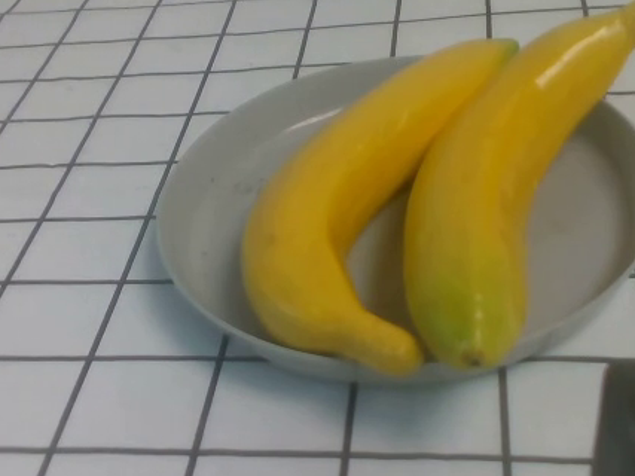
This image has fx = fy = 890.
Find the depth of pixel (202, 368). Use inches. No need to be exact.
It's roughly 12in from the lens.
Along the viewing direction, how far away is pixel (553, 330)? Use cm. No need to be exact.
Estimated at 28cm.
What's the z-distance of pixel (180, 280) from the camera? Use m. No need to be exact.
I'd say 0.31m.
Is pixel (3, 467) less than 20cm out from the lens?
nope
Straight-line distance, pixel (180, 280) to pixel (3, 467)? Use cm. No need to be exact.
It comes to 8cm.
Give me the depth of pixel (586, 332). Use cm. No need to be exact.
The depth is 29cm.
